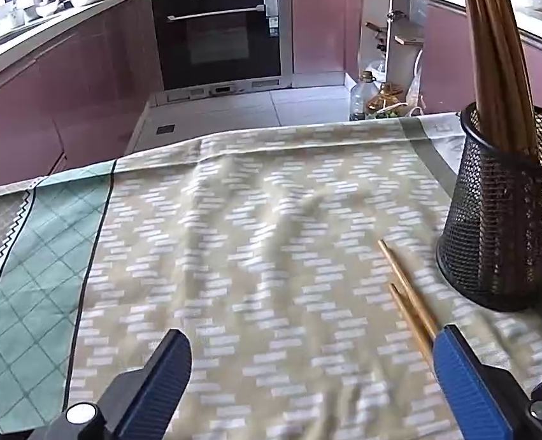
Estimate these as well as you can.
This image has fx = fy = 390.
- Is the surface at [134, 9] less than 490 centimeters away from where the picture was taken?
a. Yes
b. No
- a.
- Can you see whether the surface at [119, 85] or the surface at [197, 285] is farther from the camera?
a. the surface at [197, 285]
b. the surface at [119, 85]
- b.
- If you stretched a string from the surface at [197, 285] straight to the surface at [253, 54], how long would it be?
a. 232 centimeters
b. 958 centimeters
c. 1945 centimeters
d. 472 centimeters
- a.
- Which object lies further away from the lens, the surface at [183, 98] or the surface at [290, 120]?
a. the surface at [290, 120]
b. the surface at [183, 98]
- b.
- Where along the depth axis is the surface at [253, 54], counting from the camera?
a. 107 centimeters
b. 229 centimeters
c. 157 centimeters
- b.
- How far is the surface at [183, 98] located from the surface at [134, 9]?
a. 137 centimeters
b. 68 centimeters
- b.
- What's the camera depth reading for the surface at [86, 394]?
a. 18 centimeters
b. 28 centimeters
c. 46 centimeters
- a.
